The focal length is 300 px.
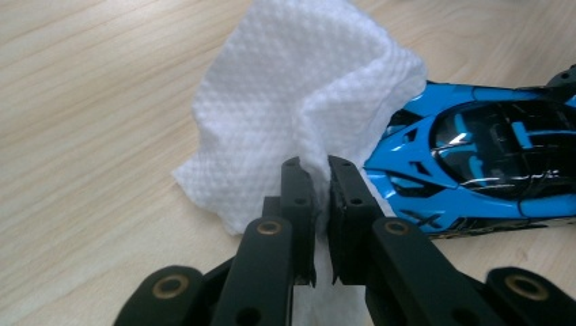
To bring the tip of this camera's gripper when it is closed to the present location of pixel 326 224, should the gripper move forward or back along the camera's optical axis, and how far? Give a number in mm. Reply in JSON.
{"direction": "back", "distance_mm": 24}

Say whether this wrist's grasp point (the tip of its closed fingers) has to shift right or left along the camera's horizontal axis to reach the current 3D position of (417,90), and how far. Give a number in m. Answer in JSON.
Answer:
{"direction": "right", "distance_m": 0.043}

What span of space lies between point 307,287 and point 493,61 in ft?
0.600

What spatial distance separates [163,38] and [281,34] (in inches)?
3.10

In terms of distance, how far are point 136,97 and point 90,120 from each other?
20mm

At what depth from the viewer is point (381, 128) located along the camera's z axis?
0.110 meters

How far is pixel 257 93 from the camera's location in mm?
100

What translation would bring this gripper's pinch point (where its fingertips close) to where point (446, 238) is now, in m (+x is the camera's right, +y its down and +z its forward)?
(0.057, 0.024, 0.010)

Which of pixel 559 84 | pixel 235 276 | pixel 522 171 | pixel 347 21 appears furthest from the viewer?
pixel 559 84

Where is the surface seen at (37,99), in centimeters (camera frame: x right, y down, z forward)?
(-10.2, -2.6, 11.9)

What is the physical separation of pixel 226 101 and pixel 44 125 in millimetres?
76

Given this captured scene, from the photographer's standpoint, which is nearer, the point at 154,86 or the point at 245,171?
the point at 245,171

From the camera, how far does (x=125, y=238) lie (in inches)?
4.15

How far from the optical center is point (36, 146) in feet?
0.367

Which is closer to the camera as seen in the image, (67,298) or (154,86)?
(67,298)

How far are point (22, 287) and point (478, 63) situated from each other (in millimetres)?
239

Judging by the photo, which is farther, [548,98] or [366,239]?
[548,98]

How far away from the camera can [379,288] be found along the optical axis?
0.221 ft

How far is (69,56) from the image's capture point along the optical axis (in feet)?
0.422

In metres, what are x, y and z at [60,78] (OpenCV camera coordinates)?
(-0.097, -0.036, 0.124)

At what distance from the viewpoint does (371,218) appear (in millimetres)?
72

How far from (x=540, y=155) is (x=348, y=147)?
0.079 m

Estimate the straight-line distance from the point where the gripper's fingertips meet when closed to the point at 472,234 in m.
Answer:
0.073

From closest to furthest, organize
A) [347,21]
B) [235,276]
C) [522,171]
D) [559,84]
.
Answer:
[235,276], [347,21], [522,171], [559,84]

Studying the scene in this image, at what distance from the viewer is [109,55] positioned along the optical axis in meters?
0.133

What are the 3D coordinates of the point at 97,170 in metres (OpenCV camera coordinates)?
(-0.073, 0.003, 0.113)

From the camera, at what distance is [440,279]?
52 mm
